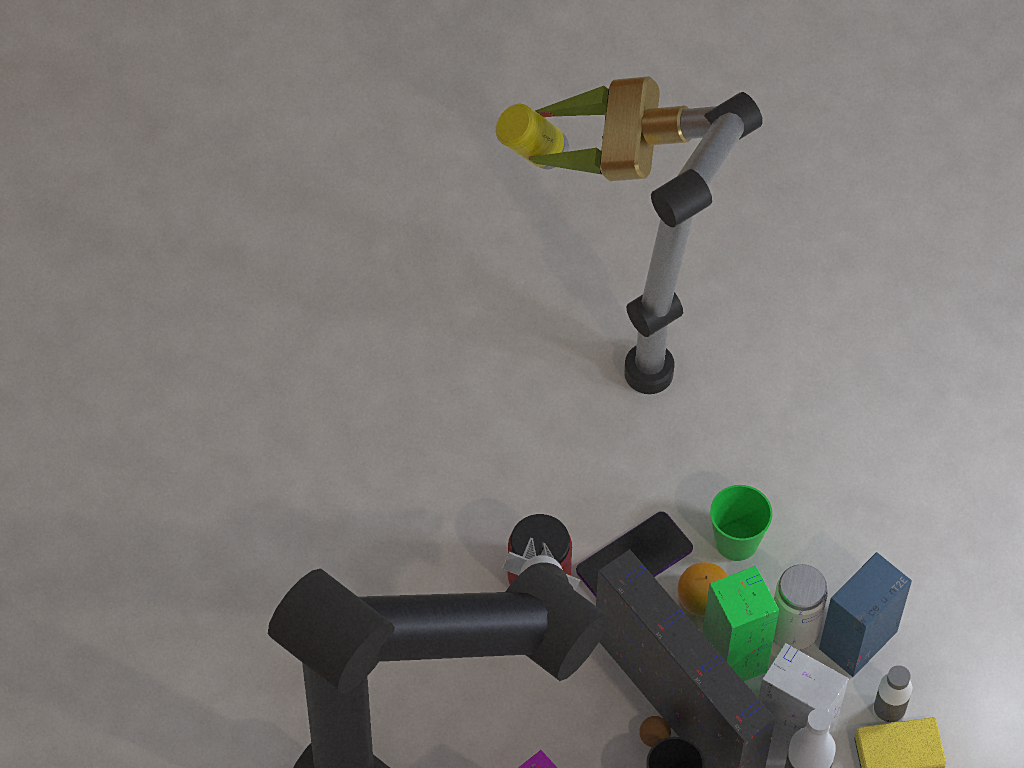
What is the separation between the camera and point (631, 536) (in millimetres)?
4165

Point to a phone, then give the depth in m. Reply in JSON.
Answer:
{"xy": [646, 543], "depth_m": 4.160}

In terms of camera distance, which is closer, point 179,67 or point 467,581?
point 467,581

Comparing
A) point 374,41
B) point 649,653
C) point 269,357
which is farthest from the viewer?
point 374,41

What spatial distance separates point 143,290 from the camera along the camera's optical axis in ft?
14.33

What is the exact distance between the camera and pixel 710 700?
3828 mm

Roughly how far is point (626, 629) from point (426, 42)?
1103 mm

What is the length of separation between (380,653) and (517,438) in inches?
32.24

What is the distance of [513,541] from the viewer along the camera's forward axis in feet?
13.26

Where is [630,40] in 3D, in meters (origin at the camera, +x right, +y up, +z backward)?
(0.184, 0.532, -4.594)

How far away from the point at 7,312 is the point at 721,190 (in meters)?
1.08

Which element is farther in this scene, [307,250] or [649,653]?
[307,250]

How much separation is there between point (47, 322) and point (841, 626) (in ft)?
4.10

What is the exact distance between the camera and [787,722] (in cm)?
396.1

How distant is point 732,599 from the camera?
3.90 m

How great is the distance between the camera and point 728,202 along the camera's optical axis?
14.597 ft

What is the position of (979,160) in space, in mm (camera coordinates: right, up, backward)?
(708, 338, -4489)

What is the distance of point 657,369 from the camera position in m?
4.25
